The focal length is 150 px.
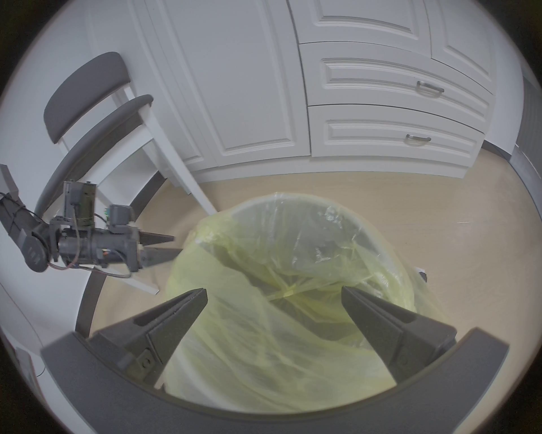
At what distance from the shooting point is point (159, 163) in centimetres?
62.9

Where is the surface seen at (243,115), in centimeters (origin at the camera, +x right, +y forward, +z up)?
(-9.2, 42.7, 34.0)

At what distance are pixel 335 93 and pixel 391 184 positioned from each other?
37.5 centimetres

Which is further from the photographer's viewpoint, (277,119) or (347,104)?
(277,119)

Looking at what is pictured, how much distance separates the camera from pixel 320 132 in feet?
1.411

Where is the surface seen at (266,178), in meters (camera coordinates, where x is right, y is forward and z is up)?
(-0.020, 0.626, 0.169)

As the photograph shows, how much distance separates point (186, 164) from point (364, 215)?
77.9cm

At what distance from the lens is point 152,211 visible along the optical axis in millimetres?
709

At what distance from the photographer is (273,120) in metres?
0.429

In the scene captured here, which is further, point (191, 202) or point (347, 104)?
point (191, 202)

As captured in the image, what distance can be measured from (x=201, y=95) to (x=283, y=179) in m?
0.439

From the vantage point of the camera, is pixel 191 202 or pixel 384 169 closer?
pixel 384 169

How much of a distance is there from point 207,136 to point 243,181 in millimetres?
247

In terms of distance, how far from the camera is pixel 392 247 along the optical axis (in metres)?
0.319

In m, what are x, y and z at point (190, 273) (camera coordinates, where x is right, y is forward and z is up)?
(-0.089, 0.144, -0.063)

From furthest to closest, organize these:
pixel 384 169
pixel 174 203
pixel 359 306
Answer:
1. pixel 174 203
2. pixel 384 169
3. pixel 359 306

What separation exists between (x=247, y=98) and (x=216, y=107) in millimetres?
115

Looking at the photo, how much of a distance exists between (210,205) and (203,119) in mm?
328

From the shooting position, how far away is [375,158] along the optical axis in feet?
1.494

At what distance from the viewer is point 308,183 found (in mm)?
546

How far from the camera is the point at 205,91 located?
35.9cm

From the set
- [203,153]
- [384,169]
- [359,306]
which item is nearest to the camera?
[359,306]

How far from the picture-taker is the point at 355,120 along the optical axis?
37.0cm
